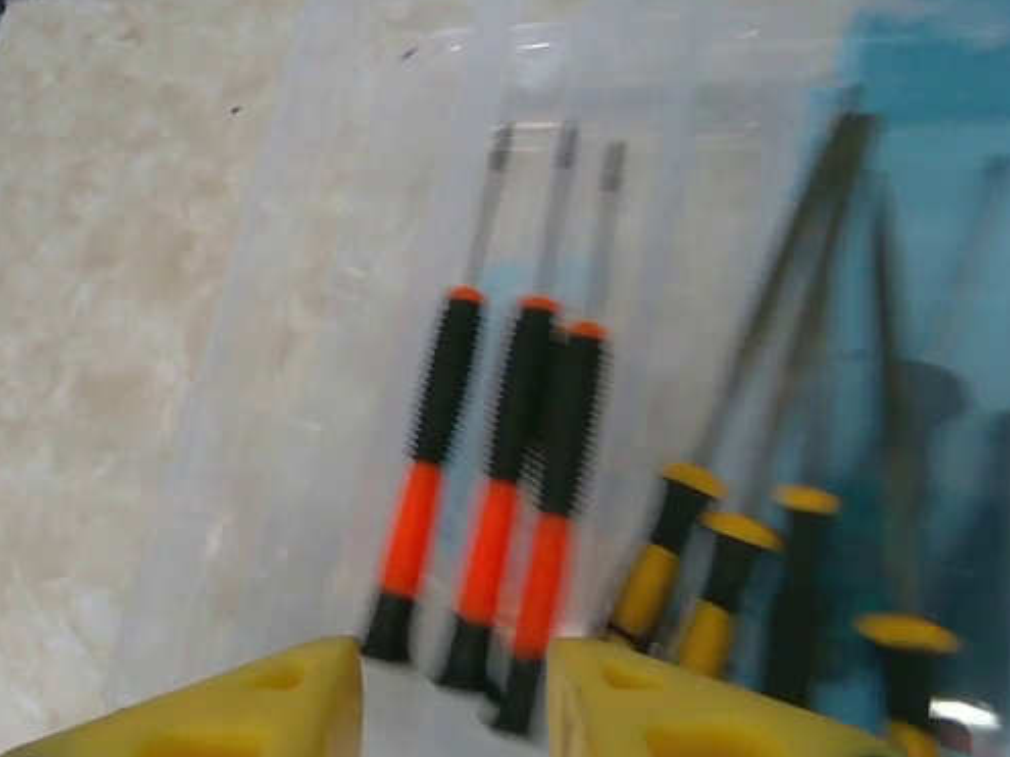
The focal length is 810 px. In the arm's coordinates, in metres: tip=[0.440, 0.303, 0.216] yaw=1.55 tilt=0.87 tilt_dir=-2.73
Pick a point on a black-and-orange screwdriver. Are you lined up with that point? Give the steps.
Black-and-orange screwdriver: pixel (521, 386)
Spot straight below the gripper: (723, 648)
Offset right in the picture ≈ -0.023 m
Offset up in the picture ≈ 0.062 m
Picture right, in the arm's axes = (cos(yaw), sin(yaw)) = (cos(1.55), sin(1.55)) = (0.021, 1.000)
Picture up, in the arm's axes = (-sin(yaw), cos(yaw)) = (-1.000, 0.021)
Move = offset right · picture right + offset up · picture up = -0.023 · (0.021, 1.000) + 0.062 · (-1.000, 0.021) = (-0.062, -0.022) m
New position = tip + move = (0.440, 0.303) + (-0.062, -0.022) = (0.378, 0.281) m
Length of the move = √((-0.062)² + (-0.022)²) = 0.066 m
Lined up (within 0.02 m)? 0.066 ≥ 0.02, so no
